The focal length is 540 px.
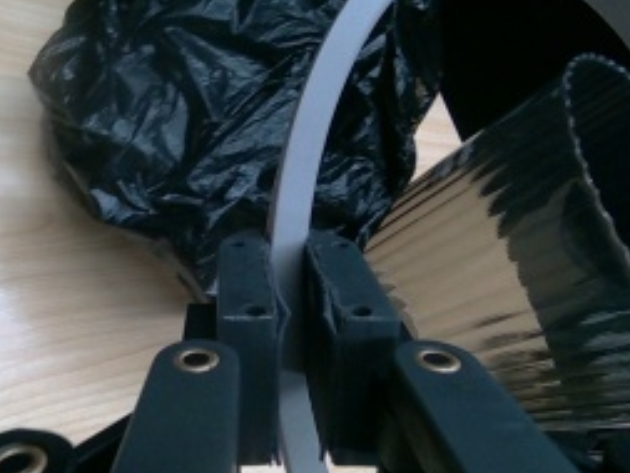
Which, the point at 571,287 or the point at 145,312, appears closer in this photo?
the point at 571,287

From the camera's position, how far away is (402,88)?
1.101ft

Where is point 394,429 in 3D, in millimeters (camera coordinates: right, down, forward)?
(11, 27, 76)

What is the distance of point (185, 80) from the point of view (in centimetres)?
27.8

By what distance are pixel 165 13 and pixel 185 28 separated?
0.040 ft

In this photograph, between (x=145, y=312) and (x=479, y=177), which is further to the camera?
(x=145, y=312)

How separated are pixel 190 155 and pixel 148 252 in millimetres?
125

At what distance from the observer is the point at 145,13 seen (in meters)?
0.261

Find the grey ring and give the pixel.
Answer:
(295,185)

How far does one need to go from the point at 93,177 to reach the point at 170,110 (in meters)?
0.055

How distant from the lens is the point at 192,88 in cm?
27.9

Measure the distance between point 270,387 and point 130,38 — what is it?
0.238 meters

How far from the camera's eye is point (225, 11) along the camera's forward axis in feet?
0.891

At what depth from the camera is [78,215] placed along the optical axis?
361 millimetres

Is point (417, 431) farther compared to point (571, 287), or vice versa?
point (571, 287)

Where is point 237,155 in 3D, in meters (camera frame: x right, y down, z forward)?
(-0.042, -0.044, 0.291)

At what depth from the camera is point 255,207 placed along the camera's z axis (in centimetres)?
29.6

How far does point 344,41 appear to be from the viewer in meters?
0.118
